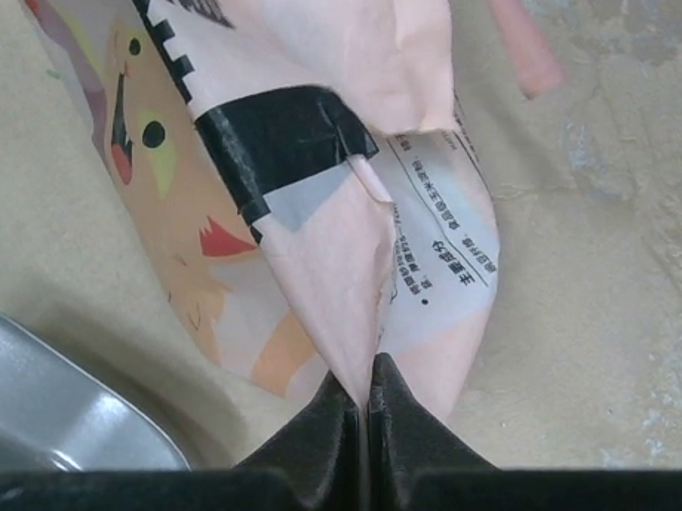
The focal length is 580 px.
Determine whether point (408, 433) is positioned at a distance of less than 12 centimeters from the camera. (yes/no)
Yes.
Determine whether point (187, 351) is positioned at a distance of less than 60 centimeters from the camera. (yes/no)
Yes.
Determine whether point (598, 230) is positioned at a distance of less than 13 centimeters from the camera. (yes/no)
No.
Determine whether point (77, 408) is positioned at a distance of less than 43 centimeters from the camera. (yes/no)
Yes.
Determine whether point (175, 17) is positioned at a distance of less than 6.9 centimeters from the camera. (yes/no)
No.
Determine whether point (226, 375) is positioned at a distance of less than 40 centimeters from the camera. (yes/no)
Yes.
